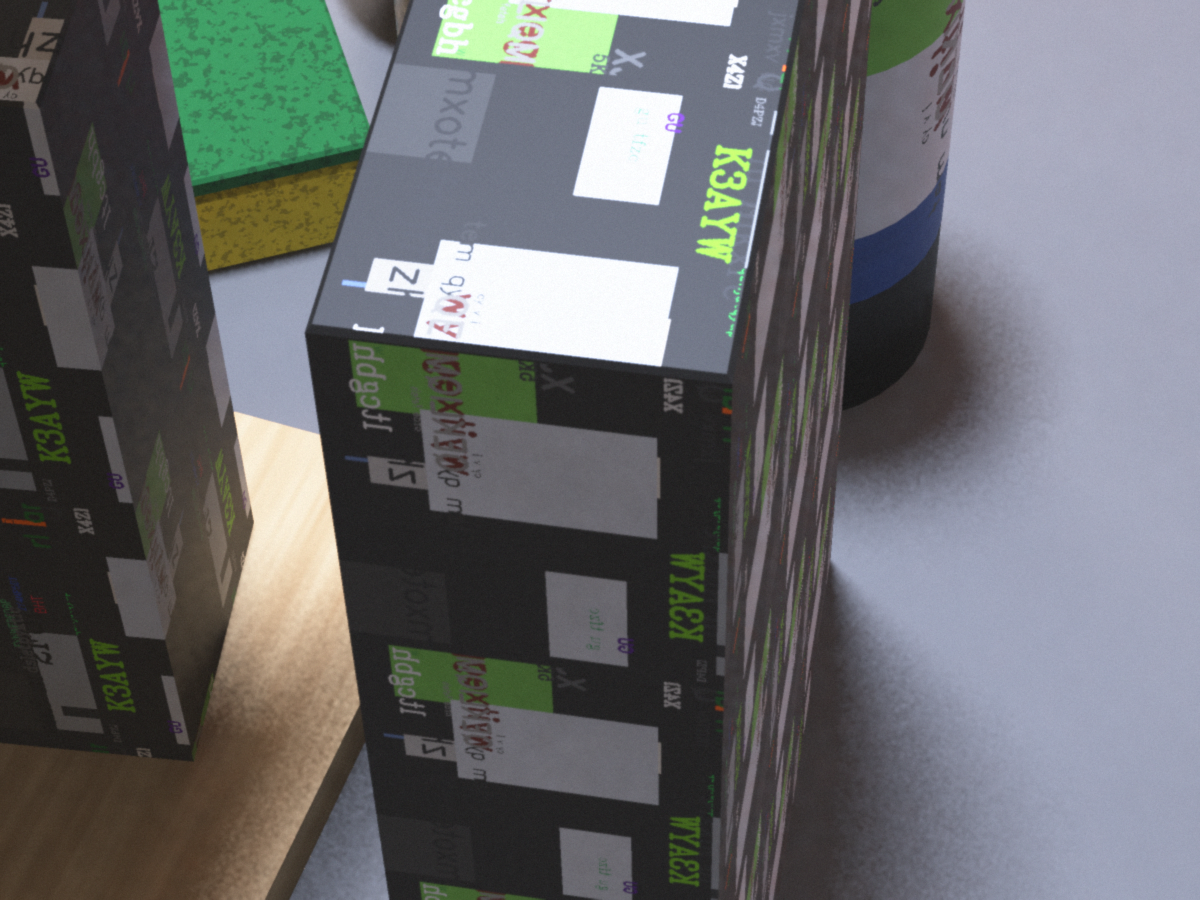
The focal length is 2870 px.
The spot at pixel [840, 353] appears at a camera distance of 23.7 inches.
Of the pair the spot at pixel [136, 335] and the spot at pixel [347, 461], the one farther out is the spot at pixel [136, 335].
From the spot at pixel [720, 130] to the spot at pixel [934, 251] it is 14.0 inches.
Comparing the spot at pixel [1179, 776] with the spot at pixel [720, 130], the nearer to the camera is the spot at pixel [720, 130].
The camera's distance to the spot at pixel [934, 251] comes out to 27.7 inches.
Looking through the camera, the spot at pixel [183, 92] is about 29.2 inches away.
